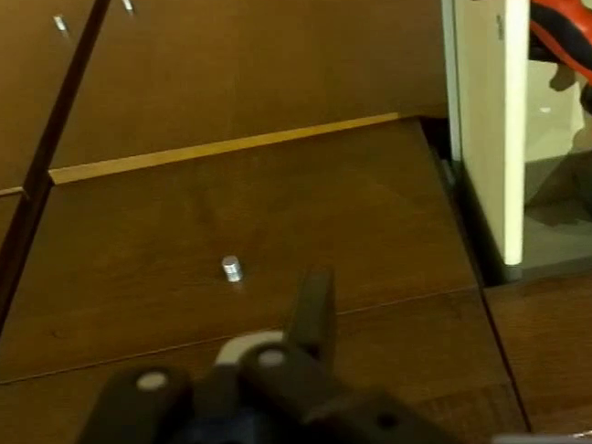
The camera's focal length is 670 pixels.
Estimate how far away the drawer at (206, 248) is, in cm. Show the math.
Actual size ≈ 34.3 cm
Endpoints: (19, 286), (447, 201)
Apparent size = √((447 - 19)² + (286 - 201)²) = 436 px
Depth = focal length · actual size / apparent size = 670 · 34.3 / 436 = 52.7 cm
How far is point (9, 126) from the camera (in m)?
0.70
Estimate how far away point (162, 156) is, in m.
0.63
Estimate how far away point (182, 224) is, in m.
0.56
